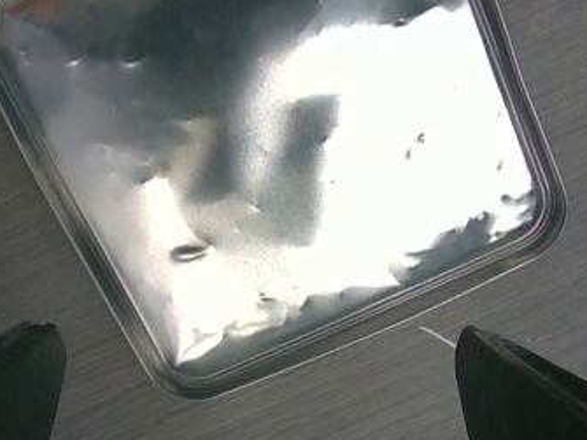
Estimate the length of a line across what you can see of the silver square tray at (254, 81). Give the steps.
True size ≈ 19.0 cm
Edges: (54, 209), (491, 2)
Size in pixels = √((491 - 54)² + (209 - 2)²) = 484 px
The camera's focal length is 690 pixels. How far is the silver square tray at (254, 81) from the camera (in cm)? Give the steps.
Depth = focal length × true size / size in pixels = 690 × 19.0 / 484 = 27.1 cm
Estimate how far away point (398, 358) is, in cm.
29.9
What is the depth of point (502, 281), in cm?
29.0
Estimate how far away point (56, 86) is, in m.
0.268
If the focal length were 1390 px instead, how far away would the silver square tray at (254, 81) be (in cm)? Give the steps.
Depth = focal length × true size / size in pixels = 1390 × 19.0 / 484 = 54.6 cm
